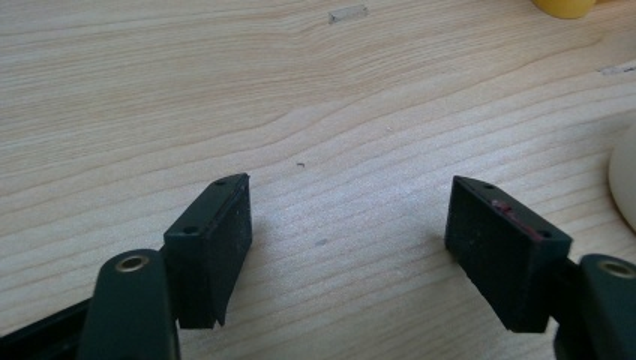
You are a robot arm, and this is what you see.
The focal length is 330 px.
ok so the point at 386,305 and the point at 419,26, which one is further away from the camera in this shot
point at 419,26

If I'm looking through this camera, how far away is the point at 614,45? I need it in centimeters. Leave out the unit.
15.4

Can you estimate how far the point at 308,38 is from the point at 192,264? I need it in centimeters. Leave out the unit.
12.6

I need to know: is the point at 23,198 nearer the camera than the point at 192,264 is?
Nope

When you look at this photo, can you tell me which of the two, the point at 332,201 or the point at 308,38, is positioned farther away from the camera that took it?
point at 308,38

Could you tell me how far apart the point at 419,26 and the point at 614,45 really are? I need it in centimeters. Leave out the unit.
9.2

